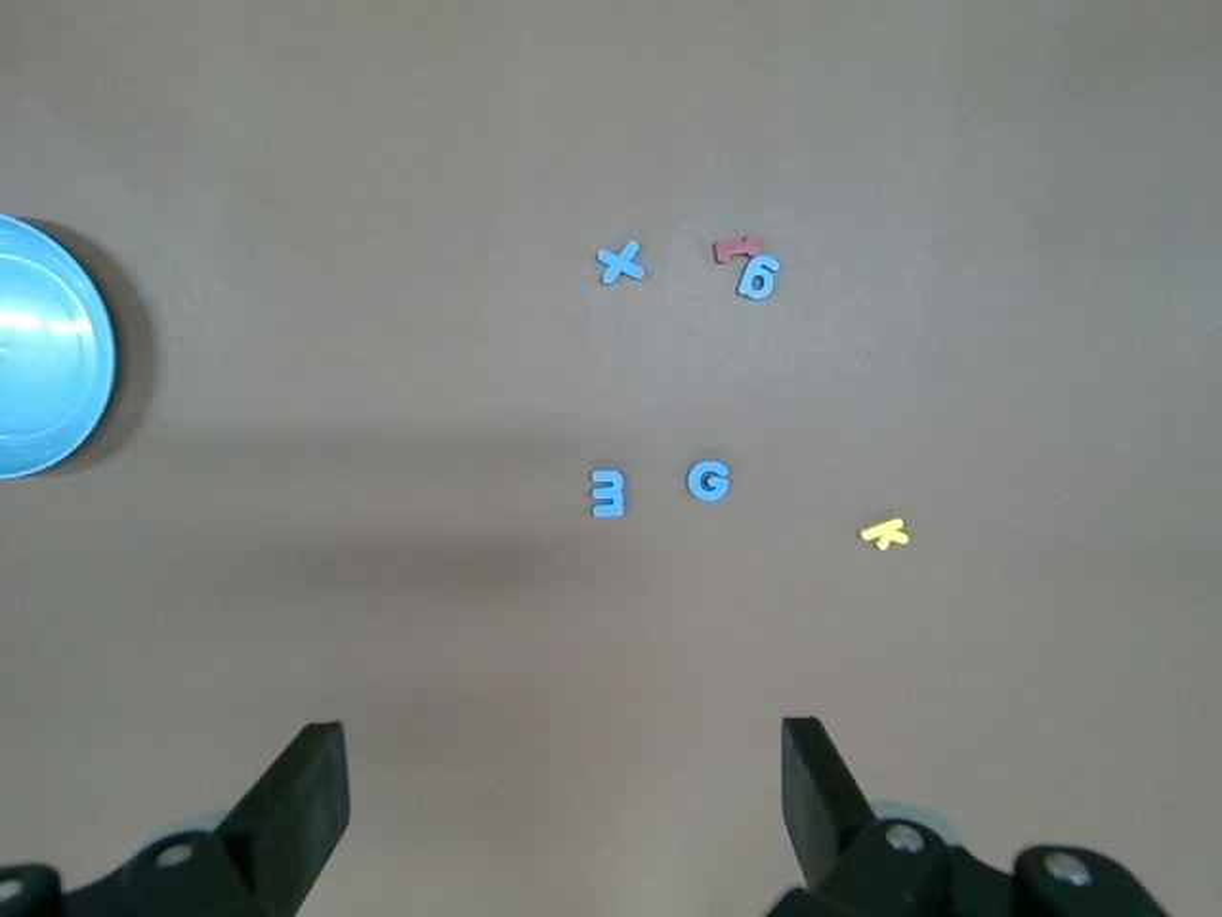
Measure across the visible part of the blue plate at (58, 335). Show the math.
Actual size ≈ 16.4 cm
Edge pixels: (57, 245), (57, 463)
Size in the image = 463 − 245 = 218 px
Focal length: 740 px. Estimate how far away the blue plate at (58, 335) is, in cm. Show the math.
Depth = focal length × actual size ÷ size in the image = 740 × 16.4 ÷ 218 = 55.7 cm
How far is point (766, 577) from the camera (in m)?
0.60
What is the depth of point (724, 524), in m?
0.60
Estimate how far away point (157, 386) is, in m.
0.58
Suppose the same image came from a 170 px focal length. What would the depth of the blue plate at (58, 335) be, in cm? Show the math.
Depth = focal length × actual size ÷ size in the image = 170 × 16.4 ÷ 218 = 12.8 cm
